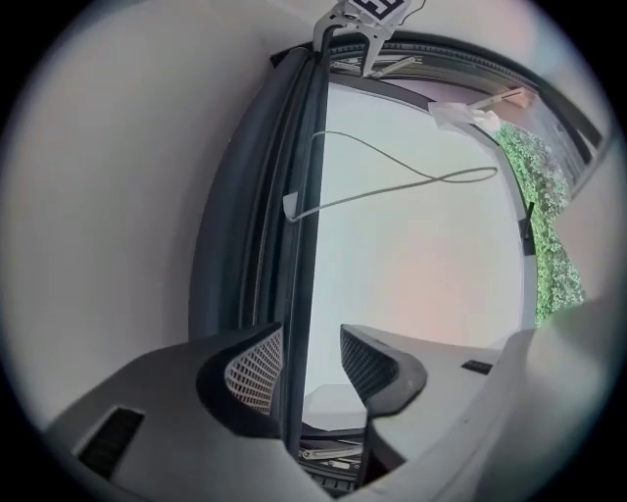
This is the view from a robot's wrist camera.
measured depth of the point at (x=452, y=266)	23.0 centimeters
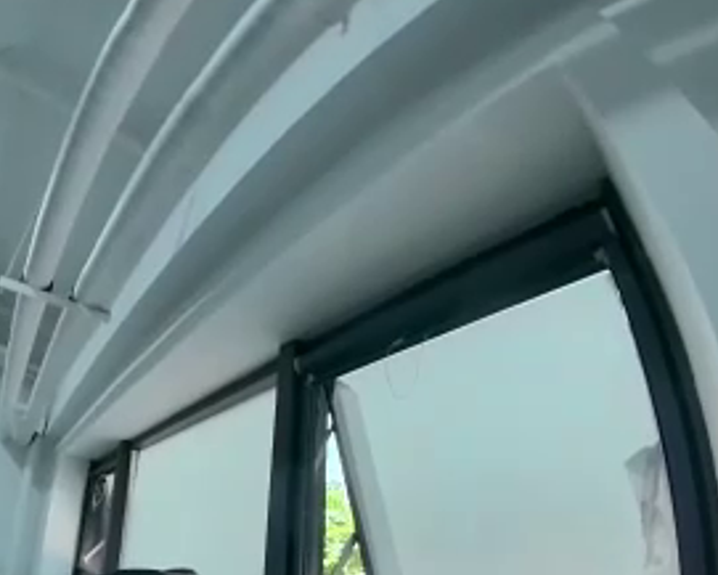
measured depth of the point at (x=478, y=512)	82.2 centimeters
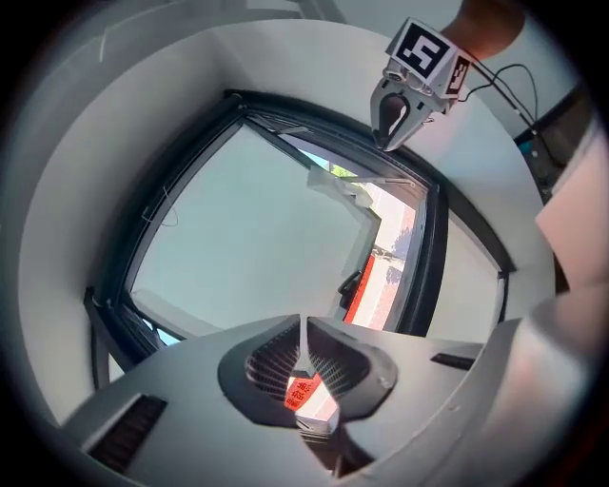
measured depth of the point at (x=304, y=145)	52.3 centimeters
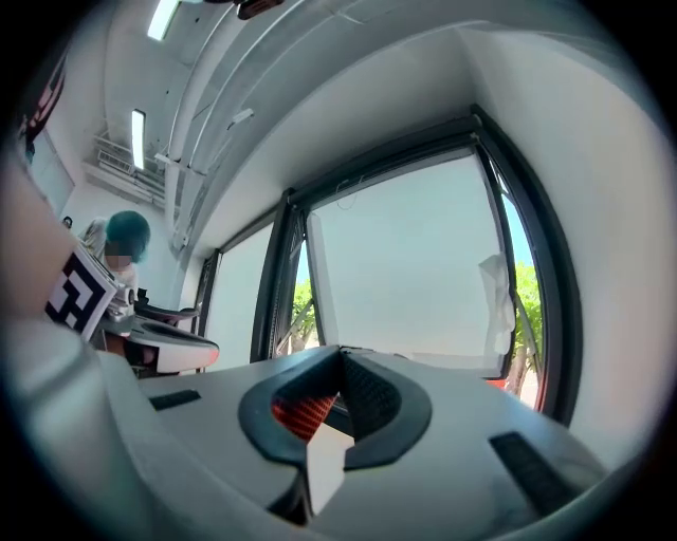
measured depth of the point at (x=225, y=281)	147.0 centimeters
